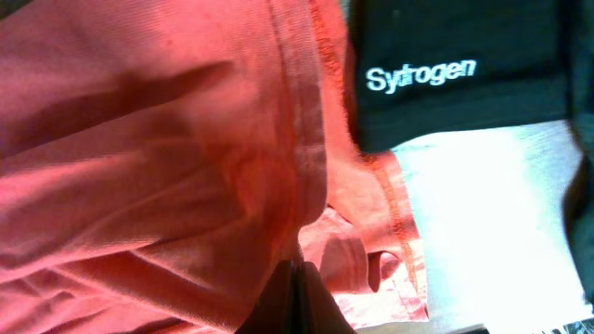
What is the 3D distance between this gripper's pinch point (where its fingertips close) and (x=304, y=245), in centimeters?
11.0

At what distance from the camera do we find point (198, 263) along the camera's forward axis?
0.560ft

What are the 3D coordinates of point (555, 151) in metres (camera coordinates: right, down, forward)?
(0.156, -0.009, 0.178)

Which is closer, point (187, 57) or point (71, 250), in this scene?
point (187, 57)

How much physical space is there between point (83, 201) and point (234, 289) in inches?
3.69

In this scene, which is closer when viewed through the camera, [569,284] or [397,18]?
[397,18]

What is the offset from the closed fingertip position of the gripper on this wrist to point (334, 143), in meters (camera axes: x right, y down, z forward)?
(0.020, -0.046, 0.053)

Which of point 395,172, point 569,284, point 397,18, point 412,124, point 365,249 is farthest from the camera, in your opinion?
point 569,284

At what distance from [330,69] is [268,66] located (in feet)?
0.087

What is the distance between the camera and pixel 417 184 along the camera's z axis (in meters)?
0.183

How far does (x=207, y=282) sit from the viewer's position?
0.176 meters

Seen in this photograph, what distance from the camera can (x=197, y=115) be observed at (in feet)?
0.433

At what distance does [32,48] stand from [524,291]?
417 millimetres

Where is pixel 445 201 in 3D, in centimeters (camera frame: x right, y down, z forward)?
(9.9, 2.3, 19.7)

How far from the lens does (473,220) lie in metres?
0.213

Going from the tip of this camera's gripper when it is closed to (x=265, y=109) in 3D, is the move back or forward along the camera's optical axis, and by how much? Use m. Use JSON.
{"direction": "forward", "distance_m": 0.040}

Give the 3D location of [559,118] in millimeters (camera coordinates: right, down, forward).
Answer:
(139, -25, 157)

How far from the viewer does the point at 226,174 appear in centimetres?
15.1

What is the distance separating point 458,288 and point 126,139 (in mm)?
298

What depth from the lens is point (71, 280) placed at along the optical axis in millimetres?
185

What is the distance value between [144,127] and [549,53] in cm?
18.1

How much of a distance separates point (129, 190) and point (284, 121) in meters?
0.084

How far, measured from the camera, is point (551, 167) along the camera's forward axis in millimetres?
186

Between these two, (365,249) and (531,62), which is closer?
(531,62)

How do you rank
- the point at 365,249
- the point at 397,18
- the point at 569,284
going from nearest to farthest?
the point at 397,18, the point at 365,249, the point at 569,284

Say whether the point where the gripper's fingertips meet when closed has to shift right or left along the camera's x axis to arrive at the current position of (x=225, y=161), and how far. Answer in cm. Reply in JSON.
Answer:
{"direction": "left", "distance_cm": 3.3}

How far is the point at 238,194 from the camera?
157 mm
